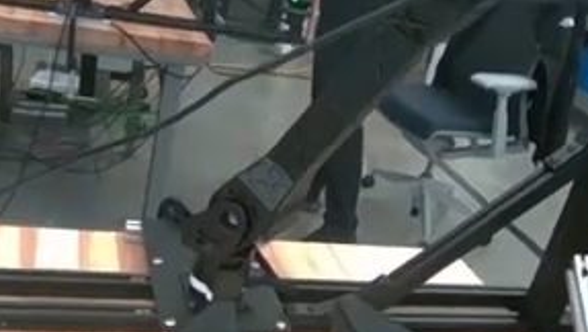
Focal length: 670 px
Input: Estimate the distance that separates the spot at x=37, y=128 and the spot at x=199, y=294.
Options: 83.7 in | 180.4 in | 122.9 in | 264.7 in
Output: 83.7 in
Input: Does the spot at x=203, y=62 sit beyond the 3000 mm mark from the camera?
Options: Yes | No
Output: No
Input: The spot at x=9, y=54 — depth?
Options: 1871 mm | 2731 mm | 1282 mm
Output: 2731 mm
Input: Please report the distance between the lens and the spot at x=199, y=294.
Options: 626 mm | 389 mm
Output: 626 mm
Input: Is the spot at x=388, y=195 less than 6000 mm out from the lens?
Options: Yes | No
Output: Yes
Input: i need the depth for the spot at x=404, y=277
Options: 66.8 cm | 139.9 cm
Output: 66.8 cm
